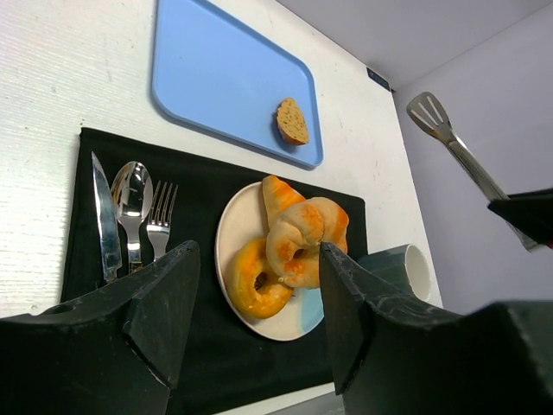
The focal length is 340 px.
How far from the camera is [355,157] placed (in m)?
0.689

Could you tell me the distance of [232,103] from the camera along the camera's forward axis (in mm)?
495

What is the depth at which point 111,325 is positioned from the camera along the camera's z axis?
68 millimetres

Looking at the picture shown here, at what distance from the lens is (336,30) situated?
2.518ft

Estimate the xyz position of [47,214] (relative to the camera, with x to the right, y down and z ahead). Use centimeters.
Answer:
(-19.7, 0.4, 29.8)

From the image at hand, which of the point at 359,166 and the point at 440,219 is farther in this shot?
the point at 440,219

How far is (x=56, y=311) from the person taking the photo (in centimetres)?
7.4

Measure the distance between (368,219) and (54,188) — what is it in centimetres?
52.0

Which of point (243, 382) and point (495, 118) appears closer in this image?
point (243, 382)

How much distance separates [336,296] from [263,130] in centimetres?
44.3

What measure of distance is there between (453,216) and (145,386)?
89.2 cm

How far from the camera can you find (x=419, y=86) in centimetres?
93.9

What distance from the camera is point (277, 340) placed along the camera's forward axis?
0.407 meters

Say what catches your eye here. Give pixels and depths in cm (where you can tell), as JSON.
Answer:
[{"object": "croissant", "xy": [279, 194], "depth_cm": 43.1}, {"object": "knotted roll", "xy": [298, 245], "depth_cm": 37.0}, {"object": "ring bun", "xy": [252, 278]}]

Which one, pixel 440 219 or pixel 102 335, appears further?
pixel 440 219

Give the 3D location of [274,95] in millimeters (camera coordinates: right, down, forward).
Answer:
(7, -193, 567)

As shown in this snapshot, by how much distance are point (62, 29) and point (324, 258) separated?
1.286 feet

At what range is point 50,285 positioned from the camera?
0.284m
